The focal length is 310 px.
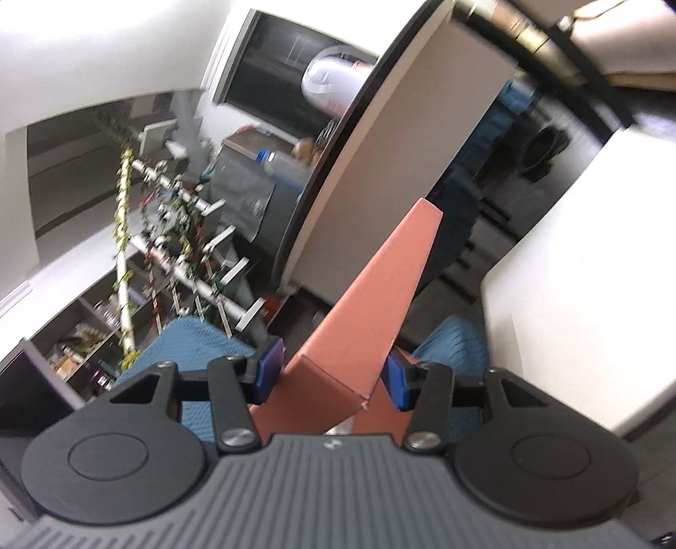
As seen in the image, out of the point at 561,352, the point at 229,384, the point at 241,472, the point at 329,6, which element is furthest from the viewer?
the point at 329,6

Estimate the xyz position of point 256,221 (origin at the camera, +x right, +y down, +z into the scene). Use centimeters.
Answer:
(-53.0, -37.4, 226.2)

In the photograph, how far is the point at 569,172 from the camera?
716 millimetres

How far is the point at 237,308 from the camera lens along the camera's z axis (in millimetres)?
1534

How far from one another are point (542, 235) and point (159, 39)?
2423mm

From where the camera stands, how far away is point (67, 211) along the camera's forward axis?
2048mm

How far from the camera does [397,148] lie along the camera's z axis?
53.4cm

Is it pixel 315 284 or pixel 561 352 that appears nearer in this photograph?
pixel 561 352

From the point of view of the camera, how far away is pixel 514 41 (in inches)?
14.63

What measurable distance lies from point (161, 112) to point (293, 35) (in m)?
1.285

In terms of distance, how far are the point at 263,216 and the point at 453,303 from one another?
1.413 meters

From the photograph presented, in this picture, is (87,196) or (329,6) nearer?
(329,6)

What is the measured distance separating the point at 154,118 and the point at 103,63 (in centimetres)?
90.0

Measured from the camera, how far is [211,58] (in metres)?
2.148

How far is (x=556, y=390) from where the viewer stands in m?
0.203

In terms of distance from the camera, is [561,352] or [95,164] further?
[95,164]

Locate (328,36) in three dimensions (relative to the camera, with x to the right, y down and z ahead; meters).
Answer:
(-0.005, -1.850, 1.968)

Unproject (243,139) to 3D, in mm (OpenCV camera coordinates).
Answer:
(-613, -948, 2062)

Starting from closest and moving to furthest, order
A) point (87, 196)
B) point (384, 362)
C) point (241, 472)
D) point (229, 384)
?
1. point (241, 472)
2. point (229, 384)
3. point (384, 362)
4. point (87, 196)

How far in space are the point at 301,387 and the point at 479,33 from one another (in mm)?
602

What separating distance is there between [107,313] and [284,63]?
94.32 inches

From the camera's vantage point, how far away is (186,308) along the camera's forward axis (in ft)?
4.784

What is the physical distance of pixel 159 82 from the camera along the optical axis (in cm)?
180.4
